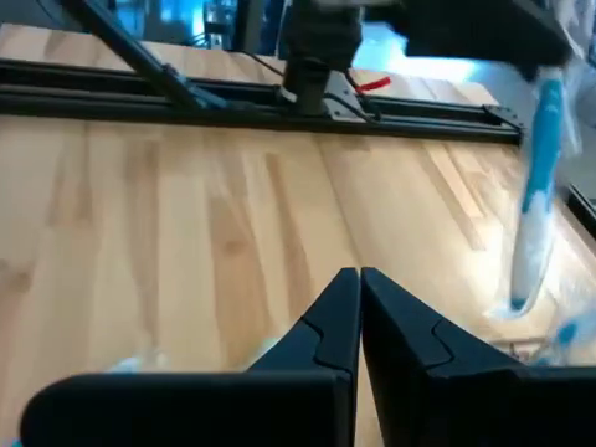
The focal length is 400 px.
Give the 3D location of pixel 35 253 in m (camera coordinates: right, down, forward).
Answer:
(-0.206, 0.024, 0.332)

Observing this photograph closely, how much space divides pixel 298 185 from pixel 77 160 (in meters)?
0.218

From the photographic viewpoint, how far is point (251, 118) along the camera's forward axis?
0.483 meters

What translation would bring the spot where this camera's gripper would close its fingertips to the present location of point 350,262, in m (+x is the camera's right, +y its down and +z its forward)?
(0.033, 0.020, 0.285)

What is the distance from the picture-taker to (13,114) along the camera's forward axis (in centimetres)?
42.2

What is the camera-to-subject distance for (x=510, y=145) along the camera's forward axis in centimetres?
60.9

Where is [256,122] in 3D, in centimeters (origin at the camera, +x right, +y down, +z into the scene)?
(-4.9, -12.1, 48.7)

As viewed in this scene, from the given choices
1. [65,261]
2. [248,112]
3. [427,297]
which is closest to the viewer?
[65,261]

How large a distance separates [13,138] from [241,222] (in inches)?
9.14

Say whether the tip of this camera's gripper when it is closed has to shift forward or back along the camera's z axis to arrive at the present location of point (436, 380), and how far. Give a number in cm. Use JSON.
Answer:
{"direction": "back", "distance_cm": 5.2}

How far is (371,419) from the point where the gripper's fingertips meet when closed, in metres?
0.237

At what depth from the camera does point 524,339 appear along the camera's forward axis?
0.378m

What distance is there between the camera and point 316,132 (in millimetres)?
517

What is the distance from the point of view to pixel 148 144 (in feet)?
1.438

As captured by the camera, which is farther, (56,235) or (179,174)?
(179,174)

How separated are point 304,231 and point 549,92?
10.30 inches

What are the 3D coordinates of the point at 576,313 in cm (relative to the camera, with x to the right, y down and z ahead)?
(30.1, 9.8, 41.4)

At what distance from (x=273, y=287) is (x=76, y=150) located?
23.9cm

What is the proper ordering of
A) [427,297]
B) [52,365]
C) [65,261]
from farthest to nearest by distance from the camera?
[427,297], [65,261], [52,365]

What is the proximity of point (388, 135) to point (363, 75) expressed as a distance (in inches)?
5.65

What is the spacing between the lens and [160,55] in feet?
1.786

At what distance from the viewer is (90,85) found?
1.509 ft

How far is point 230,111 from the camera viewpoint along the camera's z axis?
1.542ft

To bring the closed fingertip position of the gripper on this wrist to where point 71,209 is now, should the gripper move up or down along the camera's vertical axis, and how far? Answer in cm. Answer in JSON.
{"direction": "up", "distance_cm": 3.0}

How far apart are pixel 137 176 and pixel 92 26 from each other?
0.139 meters

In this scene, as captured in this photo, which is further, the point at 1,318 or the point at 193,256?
the point at 193,256

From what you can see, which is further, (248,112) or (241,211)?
(248,112)
